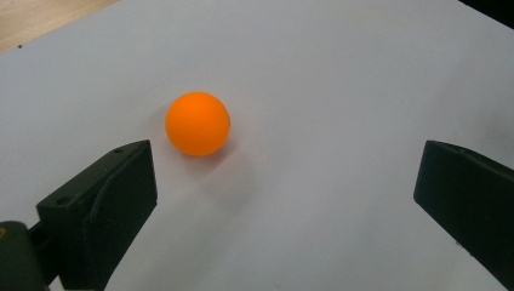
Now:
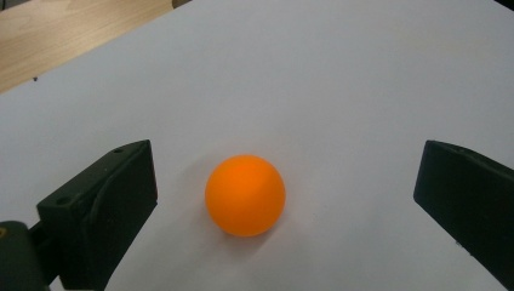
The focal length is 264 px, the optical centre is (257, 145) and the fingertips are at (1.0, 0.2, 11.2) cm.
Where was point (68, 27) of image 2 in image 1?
[47, 8]
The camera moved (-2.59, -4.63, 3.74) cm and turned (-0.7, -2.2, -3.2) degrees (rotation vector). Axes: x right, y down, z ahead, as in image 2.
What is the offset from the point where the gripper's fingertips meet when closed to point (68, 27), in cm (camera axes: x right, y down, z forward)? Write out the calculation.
In image 1: (47, 8)
Lens distortion: small
Corrected for the turn = (47, 8) rotated by (0.7, 2.2, 3.2) degrees = (70, -3)
Disparity in y = -3 − 27 = -30 px
Pixels from centre = -3 − 145 = -148 px
Depth = (focal length × move down − pixels from centre × move ahead) ÷ disparity = (264 × (-4.63) − (-148) × 3.74) ÷ (-30) = (-1222.32 − (-553.52)) ÷ (-30) = -668.8 ÷ (-30) = 22.3 cm
Right of the camera ≈ -16.2 cm
Down from the camera ≈ -10.1 cm
From the fingertips = (right, down, depth) − fingertips = (-16.2, -10.1, 22.3) − (1.0, 0.2, 11.2) = (-17.2, -10.3, 11.1) cm
Would closing now pinch that exact spot? no
